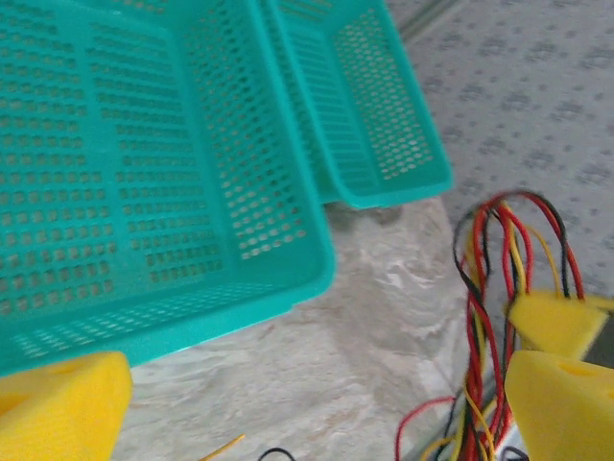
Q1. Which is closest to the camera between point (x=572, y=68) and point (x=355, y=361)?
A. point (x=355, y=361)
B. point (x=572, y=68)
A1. A

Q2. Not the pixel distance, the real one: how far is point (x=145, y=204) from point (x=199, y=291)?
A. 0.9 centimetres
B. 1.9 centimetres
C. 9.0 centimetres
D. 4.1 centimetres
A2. C

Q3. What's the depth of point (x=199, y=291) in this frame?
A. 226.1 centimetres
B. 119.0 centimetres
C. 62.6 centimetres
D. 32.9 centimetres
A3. D

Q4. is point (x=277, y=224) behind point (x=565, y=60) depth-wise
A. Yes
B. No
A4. B

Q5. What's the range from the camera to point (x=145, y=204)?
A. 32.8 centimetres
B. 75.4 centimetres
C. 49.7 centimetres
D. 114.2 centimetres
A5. A

